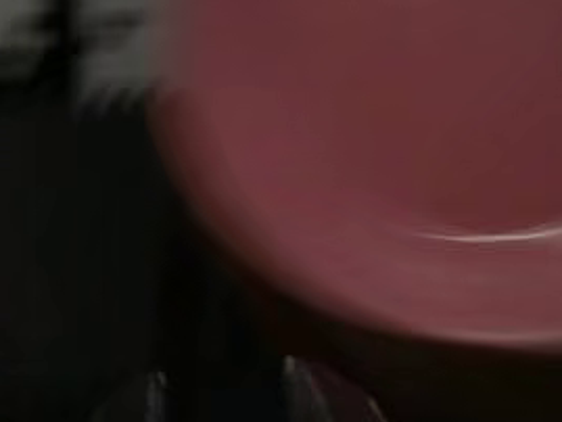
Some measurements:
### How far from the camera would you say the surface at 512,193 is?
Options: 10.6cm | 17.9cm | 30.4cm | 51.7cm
30.4cm

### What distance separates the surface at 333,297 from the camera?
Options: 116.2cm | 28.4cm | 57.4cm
28.4cm

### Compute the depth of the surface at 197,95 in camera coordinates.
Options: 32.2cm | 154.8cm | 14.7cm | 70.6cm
32.2cm

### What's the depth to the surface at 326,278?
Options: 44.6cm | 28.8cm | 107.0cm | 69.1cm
28.8cm

